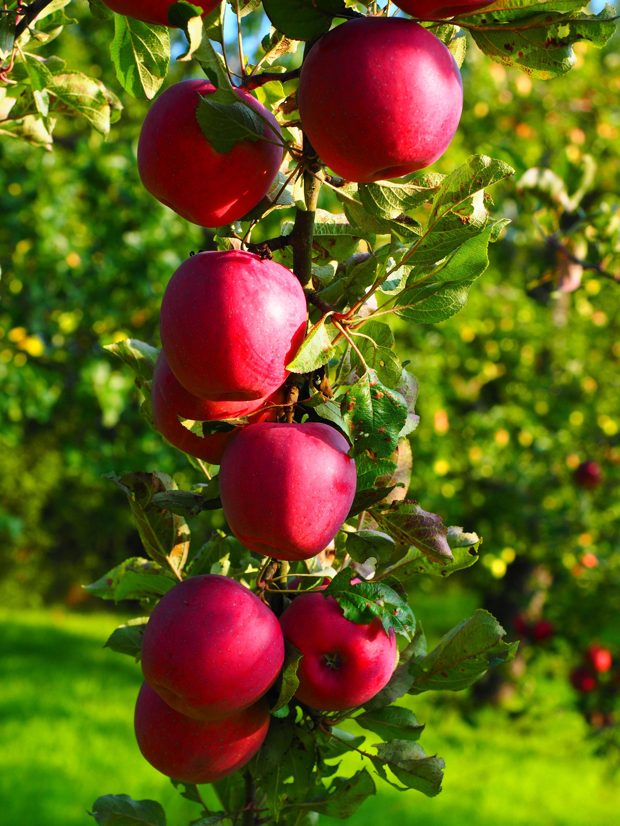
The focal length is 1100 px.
Input: open gripper how much for the shaded apple at x=379, y=98? Give it in centimeters.
Output: 7.5
Input: How far is the green leaf at x=445, y=282 from where the picture was taken? Give it in centimeters.
Output: 55.2
Input: Measure the width of the brown stem at x=267, y=78 from the image. Give it in centimeters.
Output: 0.5
